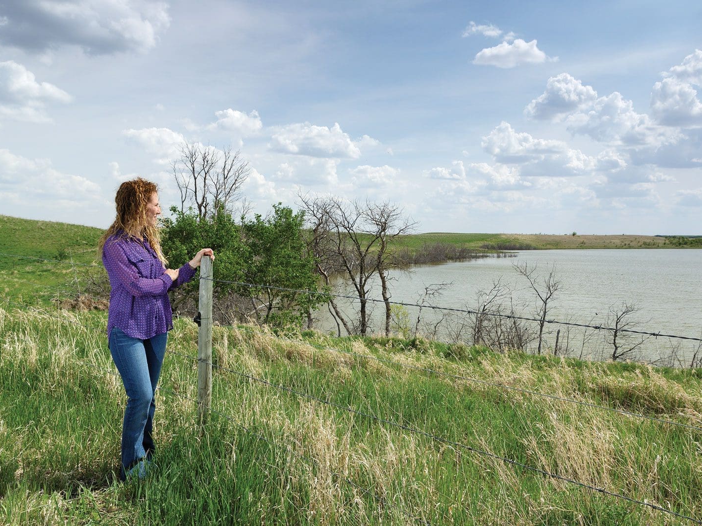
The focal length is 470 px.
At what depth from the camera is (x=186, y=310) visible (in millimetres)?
25343

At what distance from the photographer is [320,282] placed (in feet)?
132

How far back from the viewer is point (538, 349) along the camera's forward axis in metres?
15.1

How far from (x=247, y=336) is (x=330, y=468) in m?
6.43

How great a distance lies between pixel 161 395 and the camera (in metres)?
4.05

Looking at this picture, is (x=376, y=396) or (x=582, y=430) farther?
(x=376, y=396)

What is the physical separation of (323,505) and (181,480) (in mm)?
872

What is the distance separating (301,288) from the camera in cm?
2158

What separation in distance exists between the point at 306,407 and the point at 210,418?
2.65 feet

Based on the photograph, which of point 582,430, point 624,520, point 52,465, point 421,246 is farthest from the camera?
point 421,246

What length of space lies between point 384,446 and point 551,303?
2812 cm

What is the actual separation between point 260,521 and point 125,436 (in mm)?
1089

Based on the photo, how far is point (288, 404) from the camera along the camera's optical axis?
408cm

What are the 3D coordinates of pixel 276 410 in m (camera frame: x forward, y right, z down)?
(3.44, -0.55, 1.08)

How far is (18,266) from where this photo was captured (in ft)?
112

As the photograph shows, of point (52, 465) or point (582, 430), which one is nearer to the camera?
point (52, 465)

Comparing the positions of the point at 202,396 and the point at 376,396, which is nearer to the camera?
the point at 202,396

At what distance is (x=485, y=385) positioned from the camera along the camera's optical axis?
580cm

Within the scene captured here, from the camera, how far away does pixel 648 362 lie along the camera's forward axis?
14.7 meters

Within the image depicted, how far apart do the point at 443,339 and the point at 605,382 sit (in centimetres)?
1543

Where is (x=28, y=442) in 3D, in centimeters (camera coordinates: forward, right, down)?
(321, -218, 122)

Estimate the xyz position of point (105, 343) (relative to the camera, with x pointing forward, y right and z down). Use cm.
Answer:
(608, -315, 103)

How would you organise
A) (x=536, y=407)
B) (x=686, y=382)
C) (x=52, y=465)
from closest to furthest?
(x=52, y=465), (x=536, y=407), (x=686, y=382)
